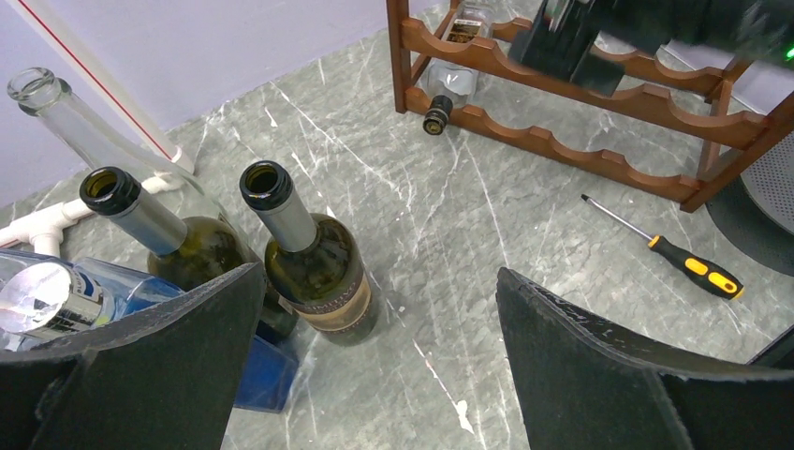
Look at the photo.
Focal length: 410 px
- From which side should air be blown at the dark bottle at column 197, row 247 to move it away from the photo's middle, left or right?
- Right
- Of the gripper's left or right sides in the wrist camera view, which one has the wine bottle at column 313, row 258?
- Left
- In a horizontally flipped, selfie-style version of this photo, is the dark bottle at column 197, row 247 on the left or right?
- Right
